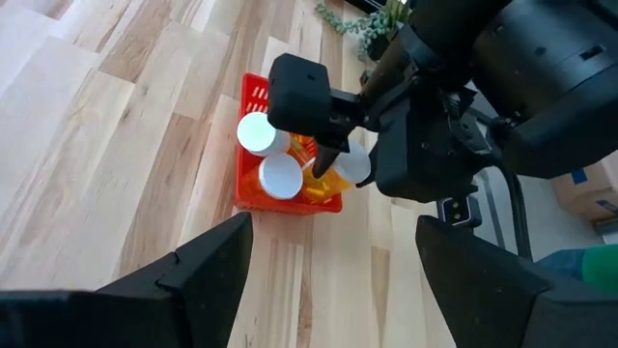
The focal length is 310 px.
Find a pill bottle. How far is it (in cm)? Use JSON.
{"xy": [349, 170], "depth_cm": 28.1}
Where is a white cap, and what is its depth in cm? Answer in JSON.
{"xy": [280, 172], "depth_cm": 29.9}
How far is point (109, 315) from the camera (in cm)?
4.2
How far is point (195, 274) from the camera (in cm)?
6.6
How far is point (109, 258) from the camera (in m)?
0.265
